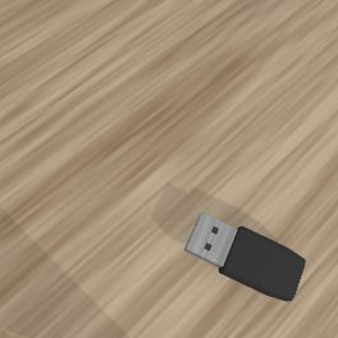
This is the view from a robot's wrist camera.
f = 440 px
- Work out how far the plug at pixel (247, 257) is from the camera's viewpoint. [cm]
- I'd estimate 12.5 cm.
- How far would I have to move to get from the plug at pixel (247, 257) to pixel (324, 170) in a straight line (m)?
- Somewhere around 0.045 m.
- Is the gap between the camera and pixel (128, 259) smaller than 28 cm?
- Yes
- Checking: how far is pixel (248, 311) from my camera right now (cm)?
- 13.1 cm or so.
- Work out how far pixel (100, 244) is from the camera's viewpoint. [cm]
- It's about 13.2 cm away.
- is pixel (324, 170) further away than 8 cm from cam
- Yes
